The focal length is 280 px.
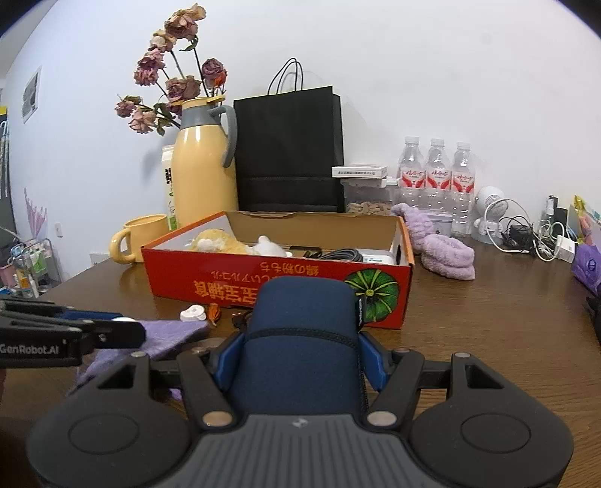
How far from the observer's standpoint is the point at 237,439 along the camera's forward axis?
0.048m

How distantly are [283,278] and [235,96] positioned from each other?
70.5 cm

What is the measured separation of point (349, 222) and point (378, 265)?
229 millimetres

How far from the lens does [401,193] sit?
0.582 m

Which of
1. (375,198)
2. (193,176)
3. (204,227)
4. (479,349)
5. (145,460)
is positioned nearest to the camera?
(145,460)

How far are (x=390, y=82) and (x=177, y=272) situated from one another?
61.7cm

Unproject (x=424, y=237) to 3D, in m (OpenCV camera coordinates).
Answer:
(0.210, -0.057, 0.442)

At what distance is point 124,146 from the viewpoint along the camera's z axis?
82.1 cm

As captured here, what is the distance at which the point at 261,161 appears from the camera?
601 millimetres

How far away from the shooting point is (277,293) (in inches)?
6.06

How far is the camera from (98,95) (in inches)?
30.12

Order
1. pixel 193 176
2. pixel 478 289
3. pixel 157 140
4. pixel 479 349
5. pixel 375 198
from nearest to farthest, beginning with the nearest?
pixel 479 349 → pixel 478 289 → pixel 193 176 → pixel 375 198 → pixel 157 140

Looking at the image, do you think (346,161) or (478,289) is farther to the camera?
(346,161)

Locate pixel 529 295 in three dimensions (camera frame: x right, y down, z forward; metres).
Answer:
(0.331, 0.036, 0.304)

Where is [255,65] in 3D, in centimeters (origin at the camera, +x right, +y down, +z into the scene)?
(-12.4, -55.7, 59.8)

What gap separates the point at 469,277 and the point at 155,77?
2.709 feet

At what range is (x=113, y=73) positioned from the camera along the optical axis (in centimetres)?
70.9

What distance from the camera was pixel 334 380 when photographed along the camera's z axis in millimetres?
105

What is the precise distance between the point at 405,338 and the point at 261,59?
74.5 centimetres

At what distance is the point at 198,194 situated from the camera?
1.642ft

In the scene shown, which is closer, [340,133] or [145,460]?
[145,460]

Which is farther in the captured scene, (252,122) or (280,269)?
(252,122)

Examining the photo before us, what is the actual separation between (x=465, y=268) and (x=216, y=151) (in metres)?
0.478
